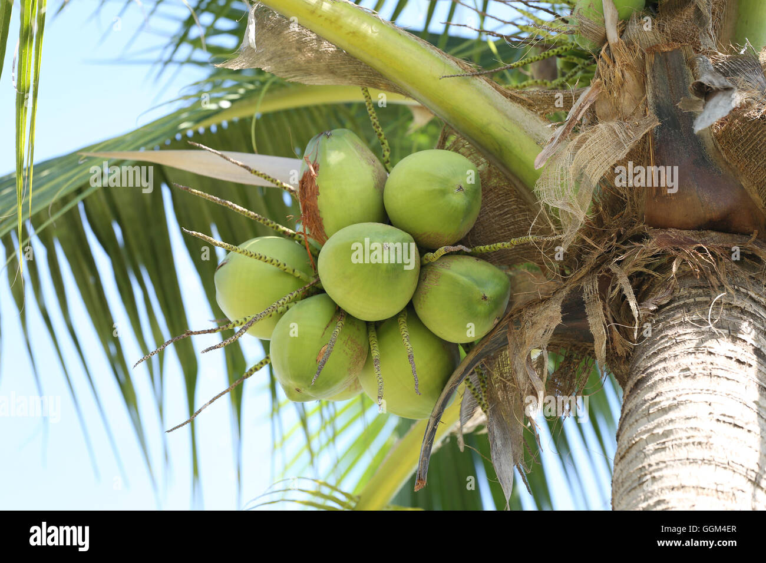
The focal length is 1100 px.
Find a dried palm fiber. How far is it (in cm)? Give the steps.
Pixel: (505, 422)
Edges: (500, 351), (506, 502)
Span in pixels = sqrt((506 - 500)^2 + (502 - 351)^2) = 151 px
Actual span: about 28.1 cm
Depth = focal length * actual span / span in pixels = 1100 * 28.1 / 151 = 204.7 cm
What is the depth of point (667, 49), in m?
1.891
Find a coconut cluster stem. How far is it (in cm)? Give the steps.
Pixel: (250, 255)
Edges: (181, 227), (310, 278)
Span in pixels = sqrt((310 - 181)^2 + (278 - 227)^2) = 139 px
Actual span: about 24.9 cm
Depth = focal length * actual span / span in pixels = 1100 * 24.9 / 139 = 197.1 cm
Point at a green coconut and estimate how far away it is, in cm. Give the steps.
Pixel: (340, 184)
Edges: (336, 232), (344, 129)
Span in pixels = sqrt((344 - 336)^2 + (232 - 129)^2) = 103 px
Actual span: about 18.9 cm
Depth = focal length * actual span / span in pixels = 1100 * 18.9 / 103 = 201.8 cm
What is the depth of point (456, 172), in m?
1.952
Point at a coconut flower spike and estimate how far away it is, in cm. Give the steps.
Pixel: (208, 331)
Edges: (133, 364), (294, 303)
Span in pixels = sqrt((294 - 133)^2 + (364 - 303)^2) = 172 px
Actual span: about 30.3 cm
Depth = focal length * actual span / span in pixels = 1100 * 30.3 / 172 = 193.8 cm
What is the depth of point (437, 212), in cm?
193.7
